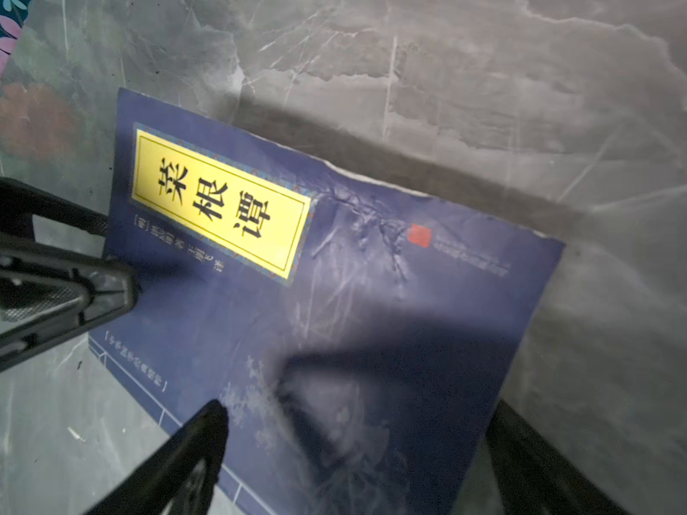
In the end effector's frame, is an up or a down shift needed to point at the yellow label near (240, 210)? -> up
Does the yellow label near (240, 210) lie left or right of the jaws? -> left
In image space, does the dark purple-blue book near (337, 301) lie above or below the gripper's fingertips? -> above
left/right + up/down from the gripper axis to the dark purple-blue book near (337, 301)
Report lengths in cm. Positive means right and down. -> [-0.3, -2.9]
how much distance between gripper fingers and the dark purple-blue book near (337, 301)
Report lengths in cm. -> 3.4
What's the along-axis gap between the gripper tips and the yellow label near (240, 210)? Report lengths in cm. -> 4.6
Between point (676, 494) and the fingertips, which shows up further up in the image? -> the fingertips
